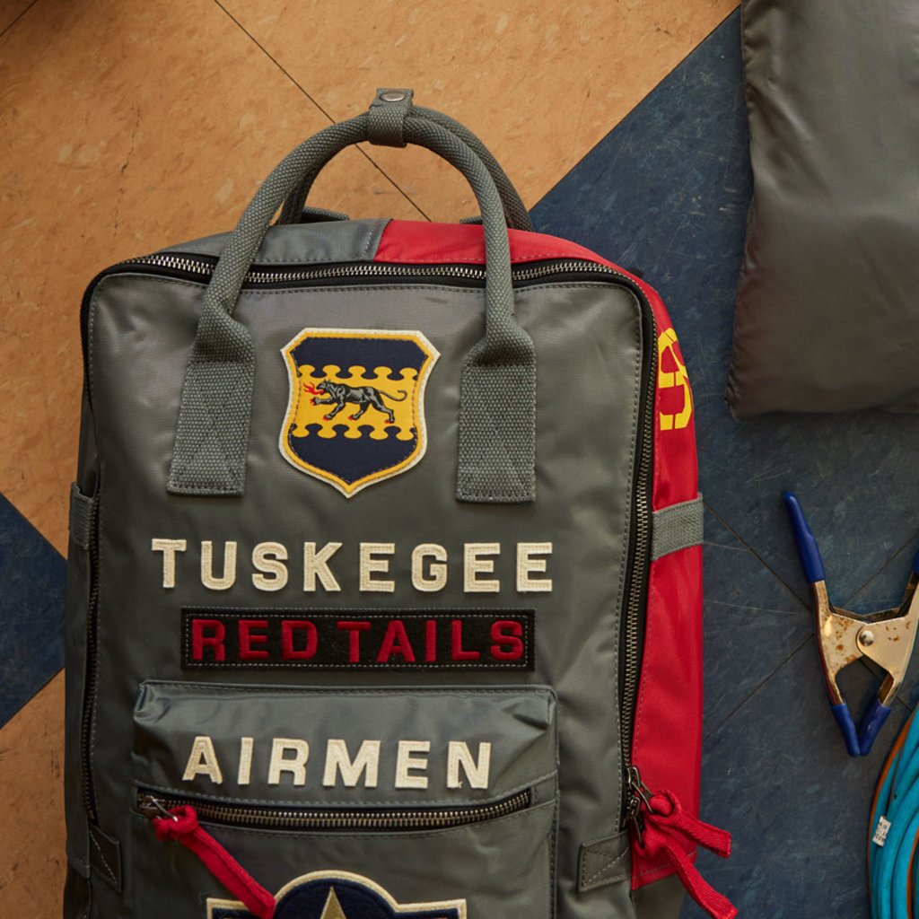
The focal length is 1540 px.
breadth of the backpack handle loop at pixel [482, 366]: 17.7 cm.
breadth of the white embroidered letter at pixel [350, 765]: 2.7 cm.
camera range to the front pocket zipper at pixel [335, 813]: 77.2 cm.
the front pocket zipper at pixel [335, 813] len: 19.4 cm.
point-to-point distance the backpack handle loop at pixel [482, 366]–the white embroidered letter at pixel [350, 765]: 21.5 cm.
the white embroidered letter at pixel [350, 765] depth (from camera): 77.5 cm.
